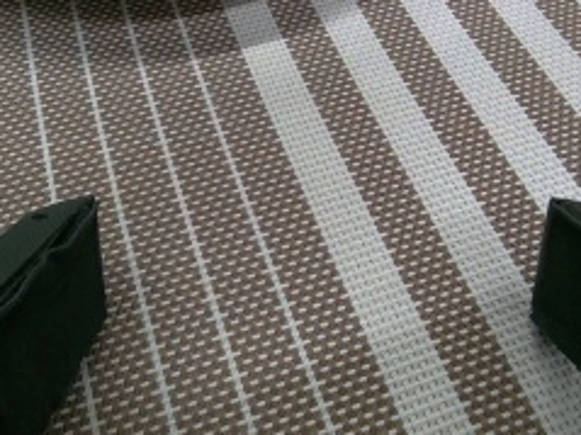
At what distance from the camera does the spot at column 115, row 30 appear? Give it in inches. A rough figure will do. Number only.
5

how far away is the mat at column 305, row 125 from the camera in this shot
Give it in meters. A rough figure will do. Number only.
0.12

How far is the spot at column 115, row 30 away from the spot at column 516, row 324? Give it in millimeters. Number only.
115

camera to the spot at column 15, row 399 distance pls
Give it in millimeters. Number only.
64

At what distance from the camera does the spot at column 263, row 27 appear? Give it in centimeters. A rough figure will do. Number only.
13

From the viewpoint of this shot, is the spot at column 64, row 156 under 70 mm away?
Nope

